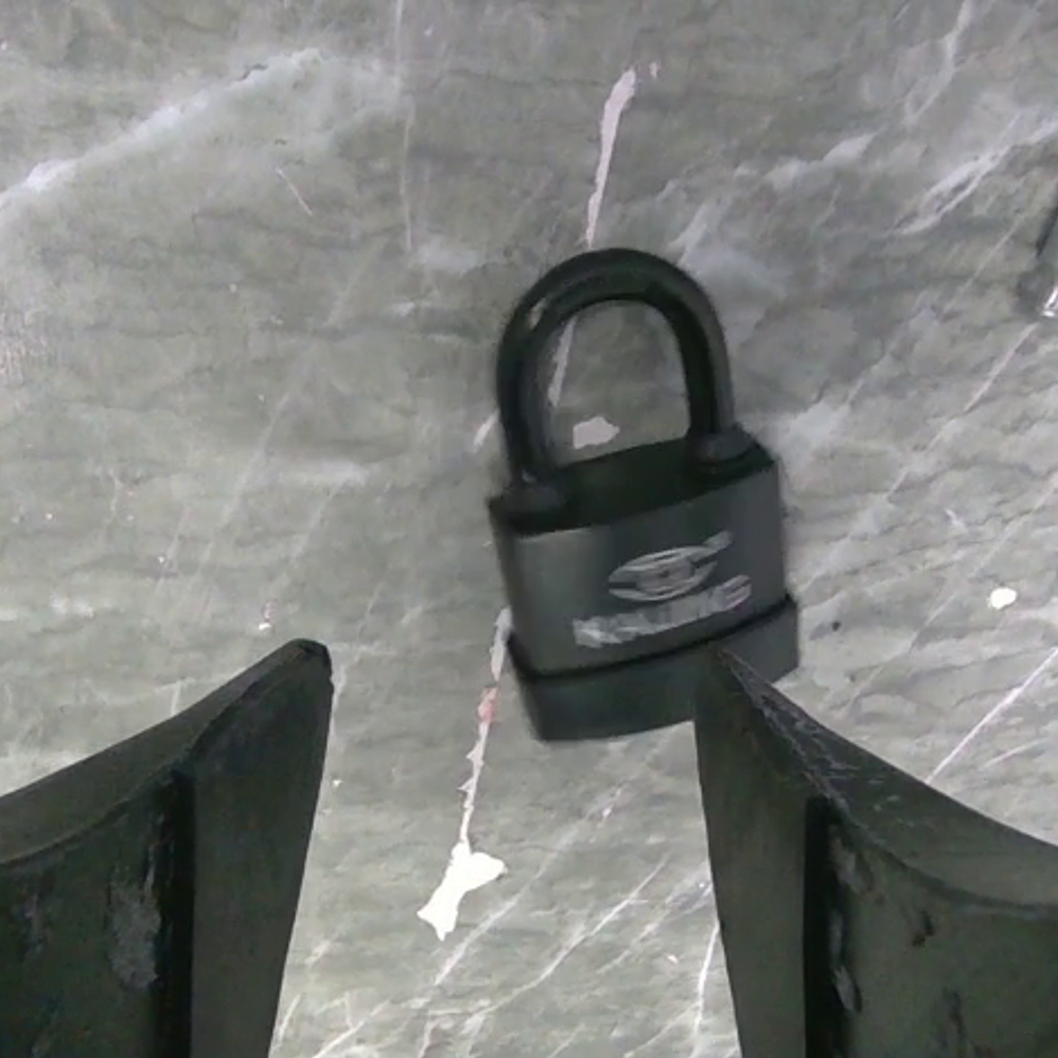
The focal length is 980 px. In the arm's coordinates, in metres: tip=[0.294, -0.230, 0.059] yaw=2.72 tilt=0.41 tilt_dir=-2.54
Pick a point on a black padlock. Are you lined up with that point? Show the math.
Black padlock: at (644, 529)
Where the gripper would land: (468, 511)
Offset right in the image ≈ 0.027 m
Offset up in the image ≈ 0.008 m
Image right, in the arm's axes = (cos(yaw), sin(yaw)) = (cos(2.72), sin(2.72)) = (-0.912, 0.409)
Image up, in the arm's axes = (-sin(yaw), cos(yaw)) = (-0.409, -0.912)
Move = offset right × image right + offset up × image up = 0.027 × (-0.912, 0.409) + 0.008 × (-0.409, -0.912) = (-0.028, 0.004) m
Target = tip + move = (0.294, -0.230) + (-0.028, 0.004) = (0.266, -0.226) m
Length of the move = √((-0.028)² + 0.004²) = 0.028 m
Lined up (within 0.02 m)? 0.028 ≥ 0.02, so no
